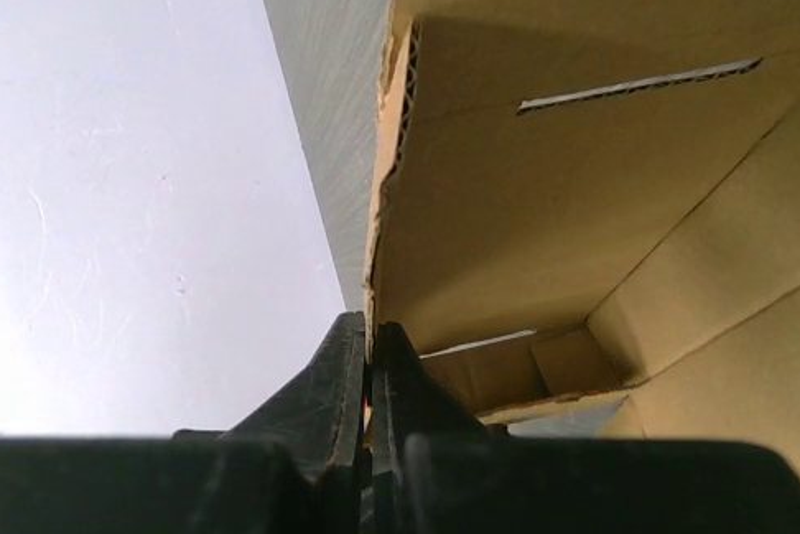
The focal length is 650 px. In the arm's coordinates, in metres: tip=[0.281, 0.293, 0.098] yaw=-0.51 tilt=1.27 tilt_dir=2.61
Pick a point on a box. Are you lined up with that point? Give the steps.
Box: pixel (639, 196)
Where the gripper would land, going straight down: (522, 297)
Error right in the image ≈ 0.002 m
Error up in the image ≈ 0.030 m
Image right, in the arm's axes = (cos(yaw), sin(yaw)) = (cos(-0.51), sin(-0.51)) = (0.873, -0.488)
Image up, in the arm's axes = (-sin(yaw), cos(yaw)) = (0.488, 0.873)
Move = error right * image right + error up * image up = 0.002 * (0.873, -0.488) + 0.030 * (0.488, 0.873) = (0.016, 0.025) m
Goal = tip + move = (0.281, 0.293) + (0.016, 0.025) = (0.297, 0.318) m
Distance to move = sqrt(0.016^2 + 0.025^2) = 0.030 m
Lined up (within 0.02 m)? 0.030 >= 0.02, so no
